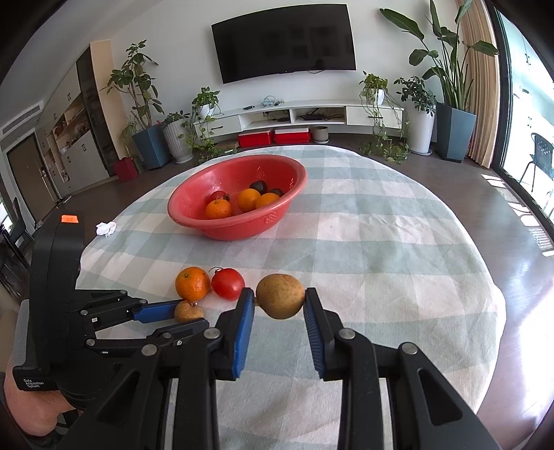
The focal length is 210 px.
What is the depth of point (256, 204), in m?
0.28
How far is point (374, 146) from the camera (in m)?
1.67
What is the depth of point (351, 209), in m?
0.28
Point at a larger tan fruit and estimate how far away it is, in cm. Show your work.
Position in the image: (280, 296)
Edges: (262, 278), (298, 311)
Size in pixels = sqrt((298 - 262)^2 + (311 - 278)^2) = 49 px
True size ≈ 2.7 cm
Depth = focal length * true size / size in pixels = 210 * 2.7 / 49 = 11.6 cm
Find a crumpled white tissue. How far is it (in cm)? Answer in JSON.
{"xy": [106, 228], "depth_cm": 33.8}
